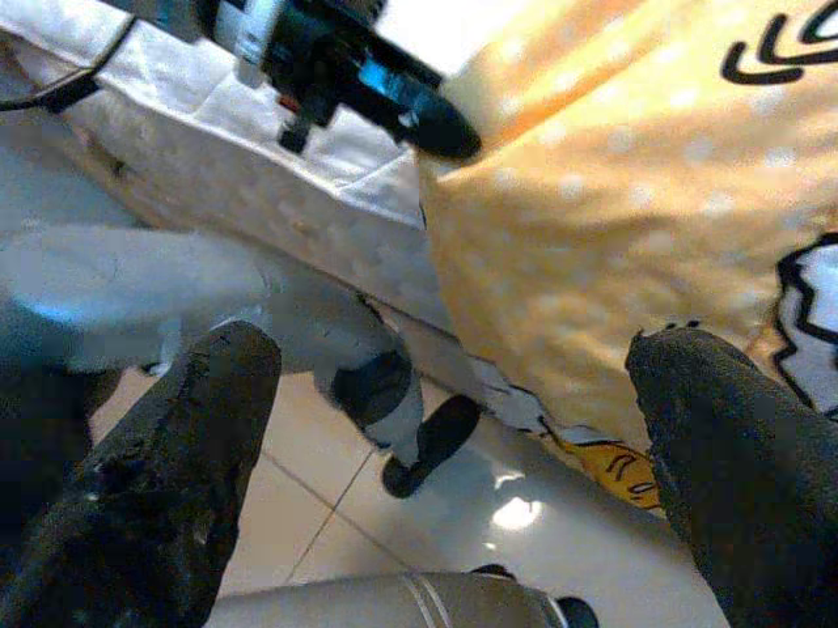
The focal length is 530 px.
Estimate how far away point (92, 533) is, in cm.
5.3
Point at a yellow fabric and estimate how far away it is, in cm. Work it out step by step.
Location: (638, 190)
Edges: (428, 225), (824, 225)
Size in pixels = 824 - 428 = 396 px
Physical size ≈ 20.3 cm
Distance = focal length × physical size / size in pixels = 530 × 20.3 / 396 = 27.2 cm
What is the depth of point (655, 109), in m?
0.252
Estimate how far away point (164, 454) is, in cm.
6.3
